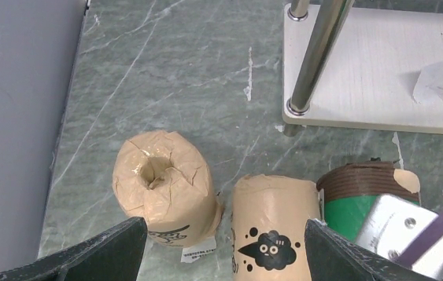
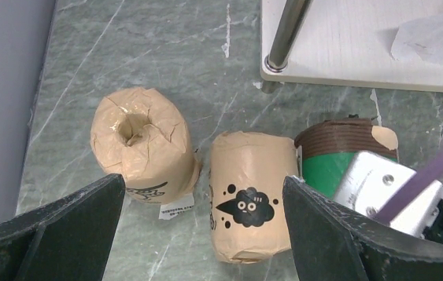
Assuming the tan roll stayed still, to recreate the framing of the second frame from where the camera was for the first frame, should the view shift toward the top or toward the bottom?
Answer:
toward the bottom
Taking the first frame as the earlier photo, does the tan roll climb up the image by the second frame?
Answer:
yes
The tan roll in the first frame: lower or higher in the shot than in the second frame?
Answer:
lower
